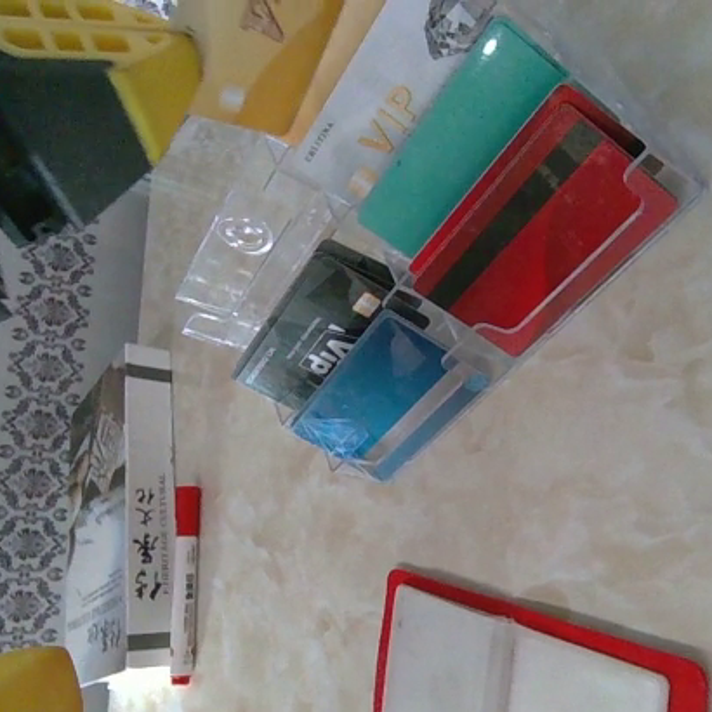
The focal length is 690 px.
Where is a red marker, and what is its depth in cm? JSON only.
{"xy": [184, 582], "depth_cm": 50.4}
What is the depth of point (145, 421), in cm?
57.2
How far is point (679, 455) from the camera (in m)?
0.226
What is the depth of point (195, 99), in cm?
24.4
